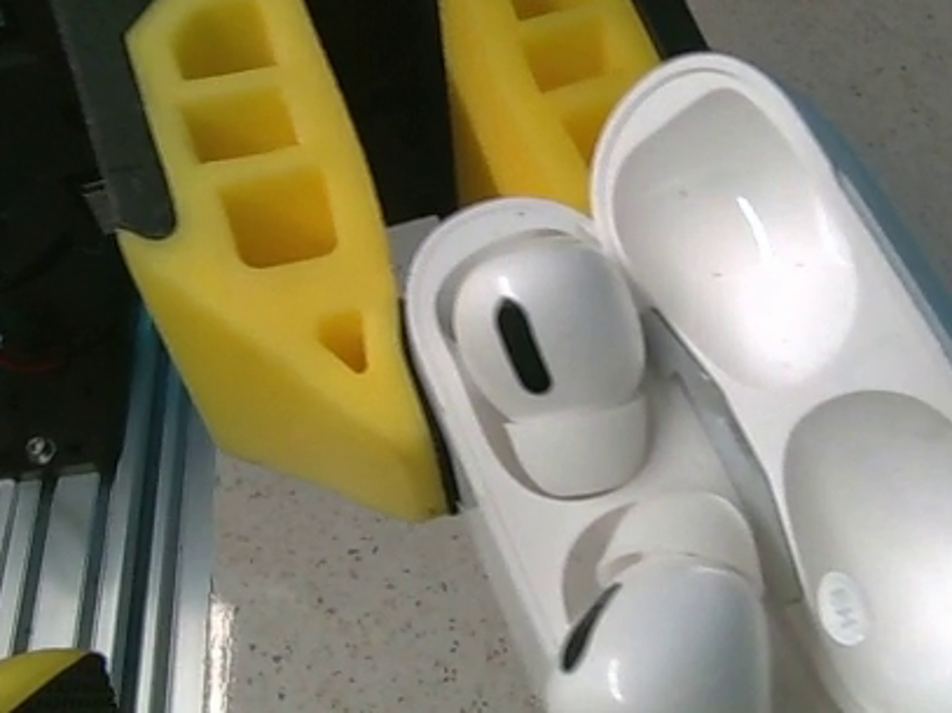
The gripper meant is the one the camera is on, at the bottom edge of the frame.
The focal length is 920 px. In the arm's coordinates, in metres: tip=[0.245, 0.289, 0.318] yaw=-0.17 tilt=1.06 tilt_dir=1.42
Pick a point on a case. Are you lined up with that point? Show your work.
Case: at (473, 466)
Going straight down, the gripper lands at: (536, 697)
Offset right in the picture ~ -0.005 m
Offset up in the picture ~ 0.012 m
Picture right, in the arm's axes = (cos(yaw), sin(yaw)) = (cos(-0.17), sin(-0.17)) = (0.986, -0.169)
Picture up, in the arm's axes = (-sin(yaw), cos(yaw)) = (0.169, 0.986)
Move = offset right * picture right + offset up * picture up = -0.005 * (0.986, -0.169) + 0.012 * (0.169, 0.986) = (-0.003, 0.013) m
Target = tip + move = (0.245, 0.289) + (-0.003, 0.013) = (0.242, 0.302) m
Distance to move = sqrt((-0.003)**2 + 0.013**2) = 0.013 m
Lined up (within 0.02 m)? 0.013 < 0.02, so yes
